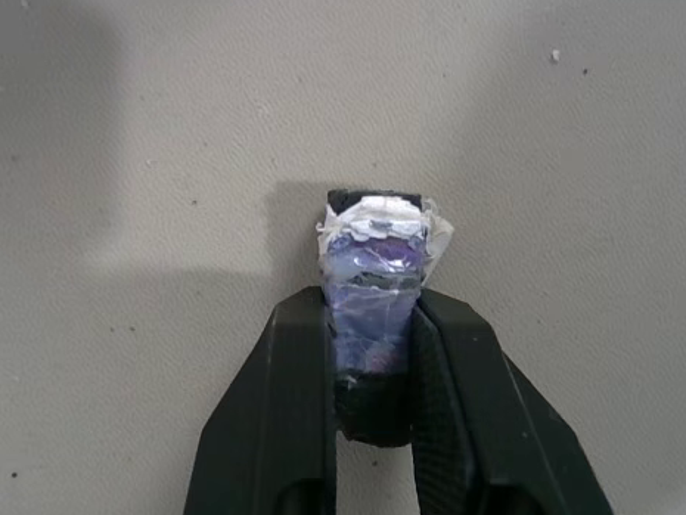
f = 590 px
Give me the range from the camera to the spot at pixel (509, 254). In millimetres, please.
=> 101
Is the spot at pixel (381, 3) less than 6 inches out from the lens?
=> yes
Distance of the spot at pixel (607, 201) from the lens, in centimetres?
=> 10.3
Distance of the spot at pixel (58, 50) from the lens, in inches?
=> 4.0
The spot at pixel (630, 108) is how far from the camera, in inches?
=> 4.0
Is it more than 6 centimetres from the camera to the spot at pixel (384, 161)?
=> yes
